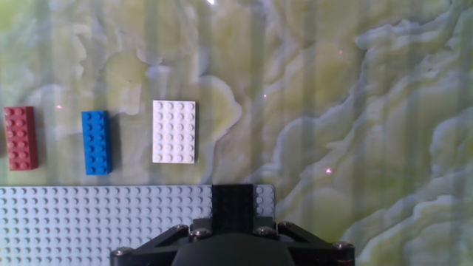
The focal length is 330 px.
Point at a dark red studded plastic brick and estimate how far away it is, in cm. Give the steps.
Position in the image: (21, 138)
Edges: (18, 107), (23, 170)
Size in pixels = √((23 − 18)² + (170 − 107)²) = 63 px
Physical size ≈ 4.7 cm
Distance = focal length × physical size / size in pixels = 330 × 4.7 / 63 = 24.6 cm
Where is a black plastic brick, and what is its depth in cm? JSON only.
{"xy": [233, 207], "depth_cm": 24.7}
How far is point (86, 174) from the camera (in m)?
0.249
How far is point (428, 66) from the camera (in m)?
0.255
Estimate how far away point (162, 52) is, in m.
0.252
